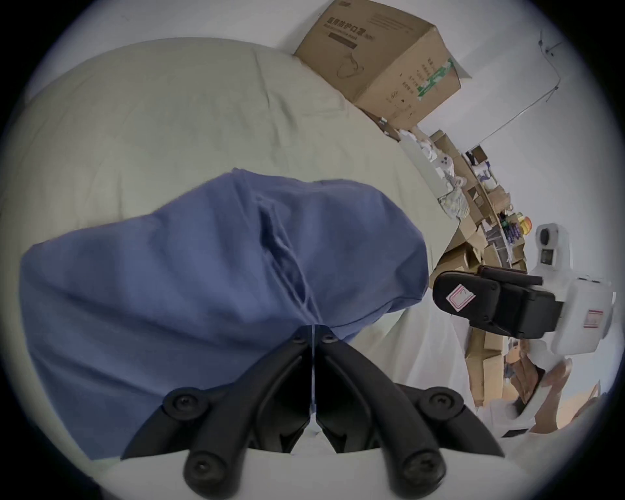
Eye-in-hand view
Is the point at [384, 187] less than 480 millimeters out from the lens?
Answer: Yes.
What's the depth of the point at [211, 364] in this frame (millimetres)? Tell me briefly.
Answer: Roughly 112 millimeters.
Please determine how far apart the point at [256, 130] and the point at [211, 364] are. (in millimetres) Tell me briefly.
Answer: About 274 millimeters apart.
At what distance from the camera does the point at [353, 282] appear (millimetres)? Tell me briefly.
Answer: 177 millimeters.
